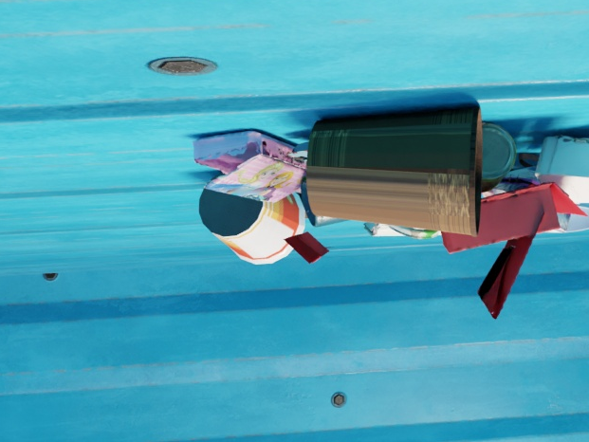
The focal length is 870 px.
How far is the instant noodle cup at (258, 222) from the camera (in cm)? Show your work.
Opposite edges: (199, 215), (305, 215)
True span ≈ 14.9 cm
Span in the image = 305 - 199 = 106 px
Distance = focal length × true span / span in the image = 870 × 14.9 / 106 = 122.3 cm
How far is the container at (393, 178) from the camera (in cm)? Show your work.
Opposite edges: (306, 170), (481, 170)
True span ≈ 18.0 cm
Span in the image = 481 - 306 = 175 px
Distance = focal length × true span / span in the image = 870 × 18.0 / 175 = 89.5 cm
